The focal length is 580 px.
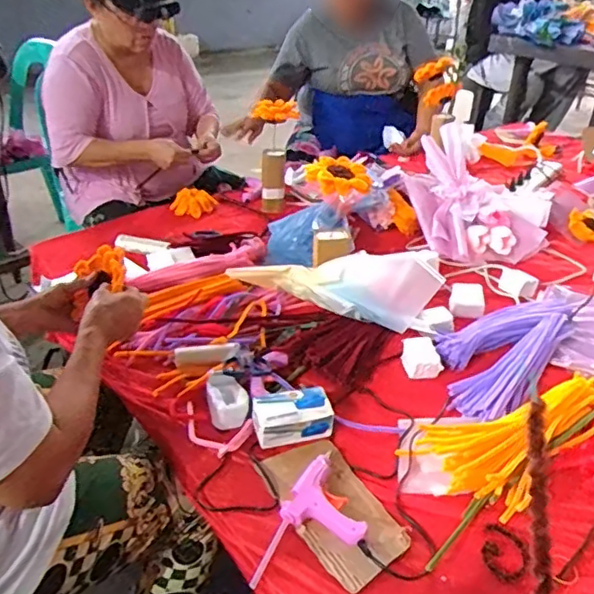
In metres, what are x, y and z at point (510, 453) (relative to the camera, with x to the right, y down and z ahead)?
(0.273, 0.200, 0.737)

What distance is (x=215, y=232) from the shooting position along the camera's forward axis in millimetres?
1374

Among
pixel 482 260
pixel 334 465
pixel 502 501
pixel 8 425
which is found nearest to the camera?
pixel 8 425

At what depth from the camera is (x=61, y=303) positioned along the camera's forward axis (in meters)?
0.915

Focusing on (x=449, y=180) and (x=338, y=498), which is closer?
(x=338, y=498)

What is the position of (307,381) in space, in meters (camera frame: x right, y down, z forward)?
(0.017, 0.135, 0.927)

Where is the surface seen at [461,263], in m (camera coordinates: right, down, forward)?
(0.360, -0.072, 1.258)

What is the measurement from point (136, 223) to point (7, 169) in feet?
3.851

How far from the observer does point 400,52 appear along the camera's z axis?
1985 mm

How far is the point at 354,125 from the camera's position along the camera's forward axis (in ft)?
6.736

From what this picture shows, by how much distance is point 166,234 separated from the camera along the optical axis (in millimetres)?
1401

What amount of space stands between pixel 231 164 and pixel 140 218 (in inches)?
16.45

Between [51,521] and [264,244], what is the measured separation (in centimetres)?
73.8

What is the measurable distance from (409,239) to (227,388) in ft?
2.186

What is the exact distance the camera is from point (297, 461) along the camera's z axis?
2.669ft

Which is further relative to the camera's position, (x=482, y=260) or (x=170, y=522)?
(x=482, y=260)

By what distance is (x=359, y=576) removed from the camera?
2.157ft

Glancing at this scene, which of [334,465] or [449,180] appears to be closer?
[334,465]

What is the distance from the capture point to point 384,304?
3.145ft

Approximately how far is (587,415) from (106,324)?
70.2 cm

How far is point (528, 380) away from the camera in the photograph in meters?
0.916

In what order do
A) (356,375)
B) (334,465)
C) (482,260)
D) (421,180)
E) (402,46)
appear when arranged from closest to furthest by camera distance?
1. (334,465)
2. (356,375)
3. (482,260)
4. (421,180)
5. (402,46)

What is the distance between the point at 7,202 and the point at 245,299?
5.177 ft
